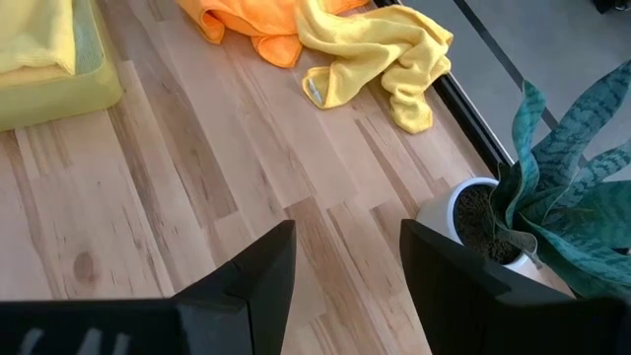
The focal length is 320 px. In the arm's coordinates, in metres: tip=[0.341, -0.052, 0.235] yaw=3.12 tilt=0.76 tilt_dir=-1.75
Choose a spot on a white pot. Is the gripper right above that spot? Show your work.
White pot: at (473, 222)
Spot straight below the gripper: (296, 283)
Error right in the image ≈ 0.174 m
Error up in the image ≈ 0.058 m
Image right, in the arm's axes = (cos(yaw), sin(yaw)) = (cos(3.12), sin(3.12)) = (-1.000, 0.022)
Image up, in the arm's axes = (-sin(yaw), cos(yaw)) = (-0.022, -1.000)
Move = error right · image right + error up · image up = 0.174 · (-1.000, 0.022) + 0.058 · (-0.022, -1.000) = (-0.175, -0.054) m
Goal = tip + move = (0.341, -0.052) + (-0.175, -0.054) = (0.166, -0.106) m
Distance to move = √((-0.175)² + (-0.054)²) = 0.183 m
Lined up (within 0.02 m)? 0.183 ≥ 0.02, so no
